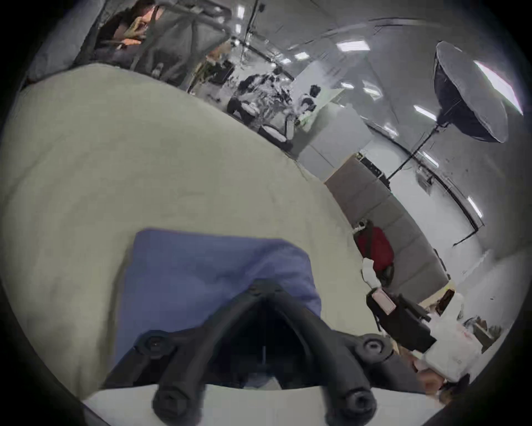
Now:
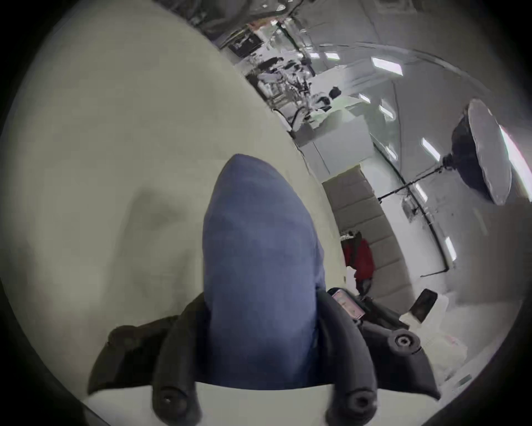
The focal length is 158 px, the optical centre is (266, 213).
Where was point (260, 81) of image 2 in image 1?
[243, 102]
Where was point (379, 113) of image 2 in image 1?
[365, 95]
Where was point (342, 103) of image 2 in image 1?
[326, 98]
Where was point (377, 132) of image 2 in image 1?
[369, 114]
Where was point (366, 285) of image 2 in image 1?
[389, 273]
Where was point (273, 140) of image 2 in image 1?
[250, 160]
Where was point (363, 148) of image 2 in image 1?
[359, 135]
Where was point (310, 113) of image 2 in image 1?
[299, 118]
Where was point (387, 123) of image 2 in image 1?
[376, 102]
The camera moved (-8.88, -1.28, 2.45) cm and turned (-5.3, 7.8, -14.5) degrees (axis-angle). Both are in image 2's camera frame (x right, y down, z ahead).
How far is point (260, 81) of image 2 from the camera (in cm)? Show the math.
In image 1: (243, 102)
Lens distortion: too large to triangulate
Depth by eye ≈ 250.9 cm
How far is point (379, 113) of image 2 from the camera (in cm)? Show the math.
In image 1: (365, 95)
Lens distortion: too large to triangulate
Depth by eye ≈ 502.8 cm
